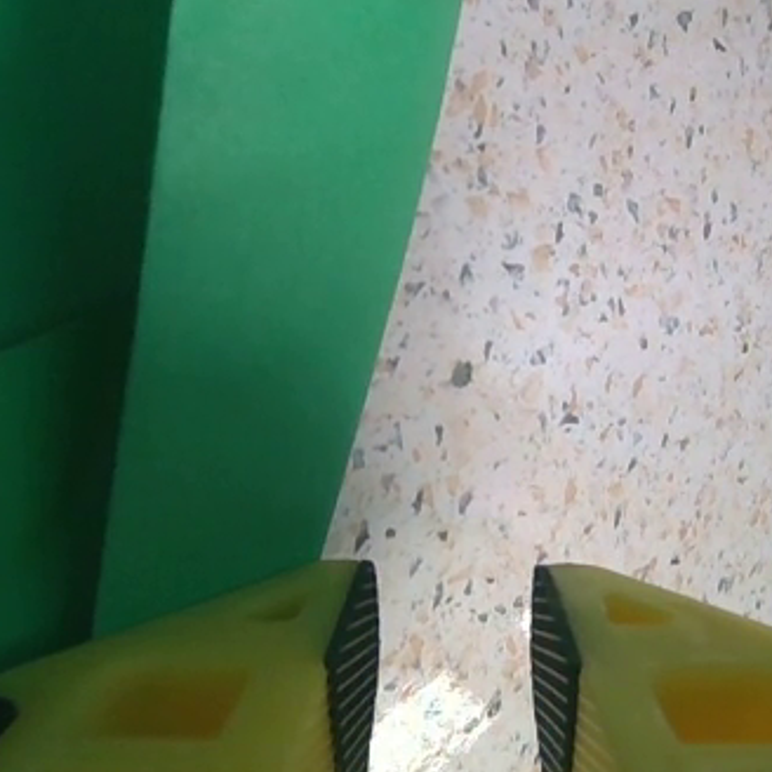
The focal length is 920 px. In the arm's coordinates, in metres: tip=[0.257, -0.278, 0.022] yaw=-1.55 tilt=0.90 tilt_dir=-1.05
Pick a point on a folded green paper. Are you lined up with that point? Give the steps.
Folded green paper: pixel (300, 182)
Where the gripper would land if it went straight down: (360, 570)
Offset right in the image: about -0.019 m
Offset up in the image: about 0.043 m
Image right, in the arm's axes = (cos(yaw), sin(yaw)) = (cos(-1.55), sin(-1.55)) = (0.021, -1.000)
Image up, in the arm's axes = (-sin(yaw), cos(yaw)) = (1.000, 0.021)
Move = offset right * image right + offset up * image up = -0.019 * (0.021, -1.000) + 0.043 * (1.000, 0.021) = (0.043, 0.020) m
Target = tip + move = (0.257, -0.278) + (0.043, 0.020) = (0.300, -0.258) m
Distance to move = sqrt(0.043^2 + 0.020^2) = 0.047 m
Lined up (within 0.02 m)? 0.047 >= 0.02, so no
